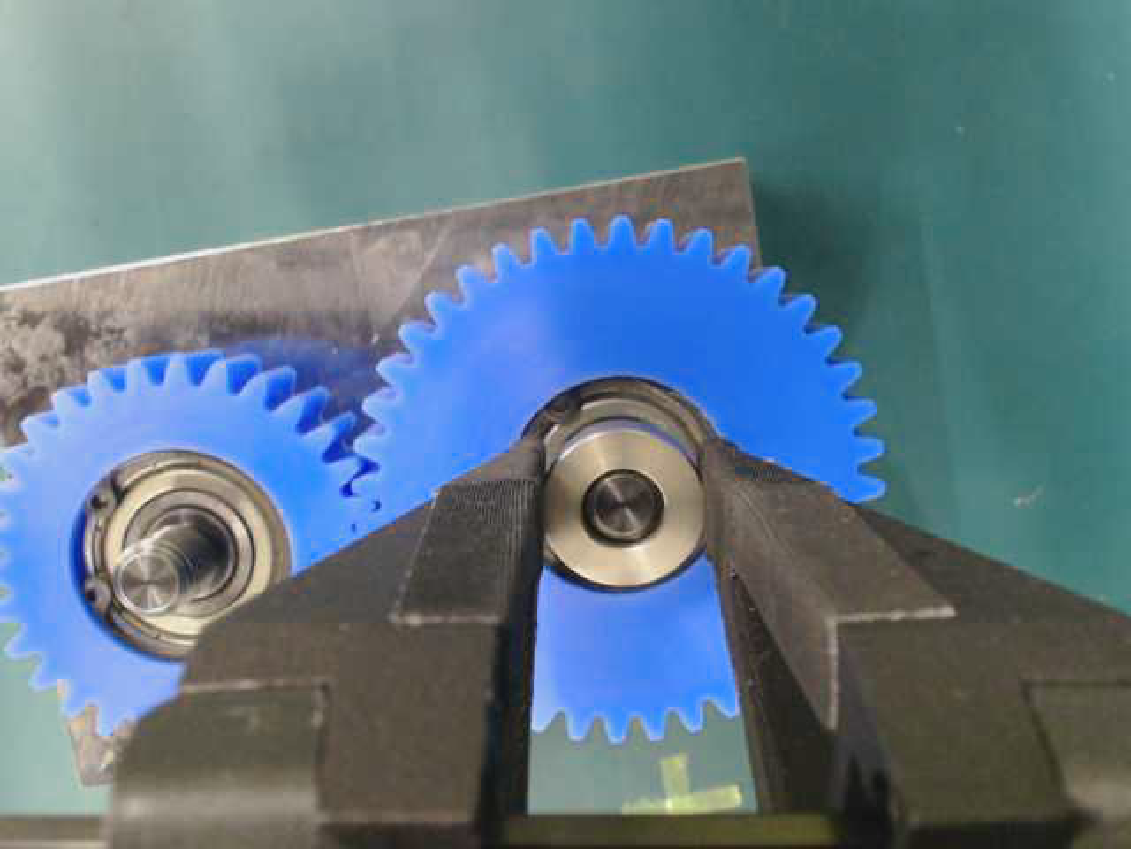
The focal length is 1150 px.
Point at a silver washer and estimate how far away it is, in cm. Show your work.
Position in the image: (626, 506)
Opposite edges: (624, 423), (624, 588)
Apparent size = 588 - 423 = 165 px
Real size: about 2.2 cm
Distance = focal length * real size / apparent size = 1150 * 2.2 / 165 = 15.3 cm
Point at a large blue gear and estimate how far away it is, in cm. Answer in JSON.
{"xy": [743, 335], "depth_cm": 17.4}
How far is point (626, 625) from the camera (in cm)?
18.0
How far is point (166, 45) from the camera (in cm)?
23.0
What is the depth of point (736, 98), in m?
0.23
